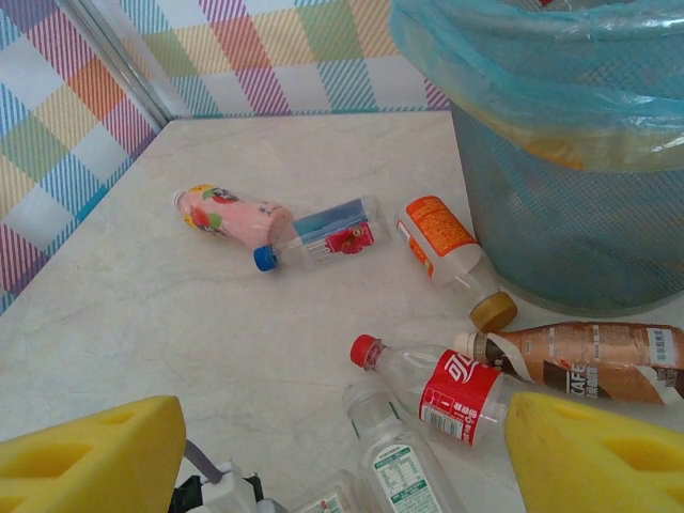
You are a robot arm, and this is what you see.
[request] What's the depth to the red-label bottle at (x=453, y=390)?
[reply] Close to 319 mm.
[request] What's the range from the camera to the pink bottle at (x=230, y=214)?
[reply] That's 543 mm.
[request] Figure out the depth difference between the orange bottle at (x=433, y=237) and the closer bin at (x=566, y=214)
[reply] The orange bottle at (x=433, y=237) is 130 mm farther back.
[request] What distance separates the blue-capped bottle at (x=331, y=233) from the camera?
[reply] Estimated at 476 mm.
